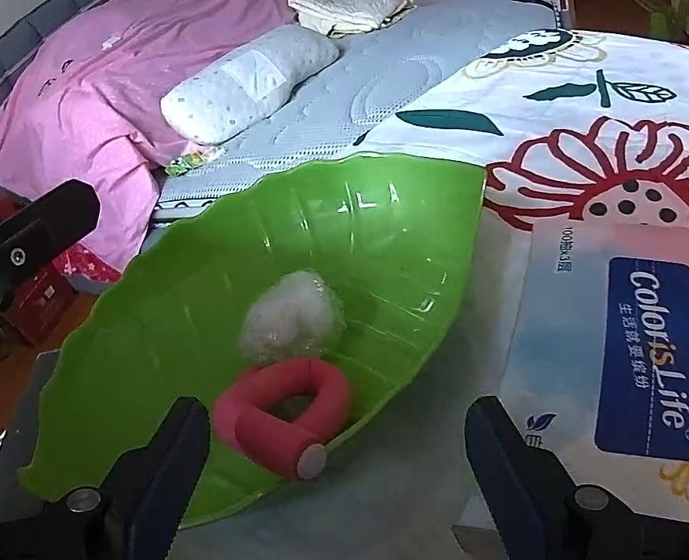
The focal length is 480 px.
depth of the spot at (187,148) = 1.287 meters
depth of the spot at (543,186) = 0.265 meters
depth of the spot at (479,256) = 0.239 meters
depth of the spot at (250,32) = 1.648 meters
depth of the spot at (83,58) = 1.254 meters
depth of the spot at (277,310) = 0.202 meters
